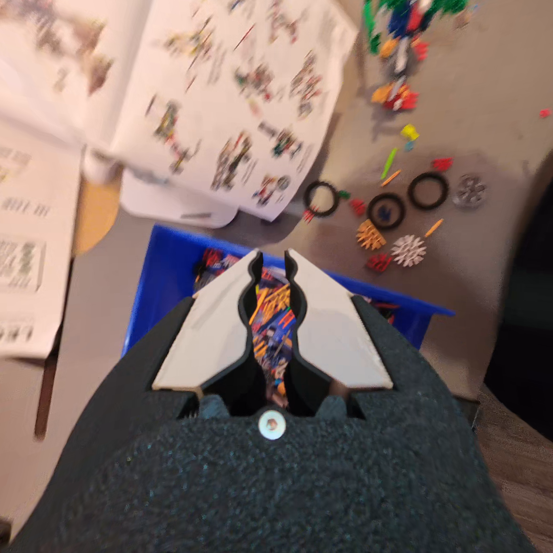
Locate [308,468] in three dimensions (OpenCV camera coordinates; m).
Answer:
(0.006, 0.037, 0.045)

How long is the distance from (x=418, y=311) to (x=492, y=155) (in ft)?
0.697

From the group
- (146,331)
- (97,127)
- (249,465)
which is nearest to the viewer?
(249,465)

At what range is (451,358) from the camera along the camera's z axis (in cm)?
29.9

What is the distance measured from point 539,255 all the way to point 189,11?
384mm

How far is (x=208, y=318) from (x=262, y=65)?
0.617 feet

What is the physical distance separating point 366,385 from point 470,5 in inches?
17.60

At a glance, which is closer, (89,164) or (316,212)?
(89,164)

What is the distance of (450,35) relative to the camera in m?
0.273

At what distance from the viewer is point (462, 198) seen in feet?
0.918

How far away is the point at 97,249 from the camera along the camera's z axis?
13.02 inches

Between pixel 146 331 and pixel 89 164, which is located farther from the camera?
pixel 146 331

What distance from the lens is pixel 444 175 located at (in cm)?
28.4

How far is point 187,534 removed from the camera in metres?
0.038

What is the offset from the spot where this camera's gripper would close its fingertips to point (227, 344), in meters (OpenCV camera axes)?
(-0.016, 0.037, -0.077)

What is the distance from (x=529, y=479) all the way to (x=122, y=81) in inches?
86.55

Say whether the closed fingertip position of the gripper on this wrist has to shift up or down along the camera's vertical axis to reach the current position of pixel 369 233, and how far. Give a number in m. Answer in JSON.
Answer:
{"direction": "up", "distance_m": 0.038}

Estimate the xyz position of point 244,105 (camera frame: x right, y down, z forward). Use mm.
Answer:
(-23, -123, 168)

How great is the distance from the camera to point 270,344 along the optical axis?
0.312m

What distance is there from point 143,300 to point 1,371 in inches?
13.72

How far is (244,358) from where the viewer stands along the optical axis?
0.229 feet

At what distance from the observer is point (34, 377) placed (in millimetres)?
356

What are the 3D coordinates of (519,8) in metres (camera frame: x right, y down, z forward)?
(0.277, -0.305, 0.264)

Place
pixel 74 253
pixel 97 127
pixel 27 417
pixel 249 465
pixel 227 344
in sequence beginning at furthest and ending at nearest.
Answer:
pixel 27 417 → pixel 74 253 → pixel 97 127 → pixel 227 344 → pixel 249 465

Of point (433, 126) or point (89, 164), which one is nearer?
point (89, 164)

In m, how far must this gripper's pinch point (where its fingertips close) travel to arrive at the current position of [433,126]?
0.284

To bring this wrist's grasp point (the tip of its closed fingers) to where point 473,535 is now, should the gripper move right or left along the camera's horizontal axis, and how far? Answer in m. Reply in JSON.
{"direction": "right", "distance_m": 0.032}
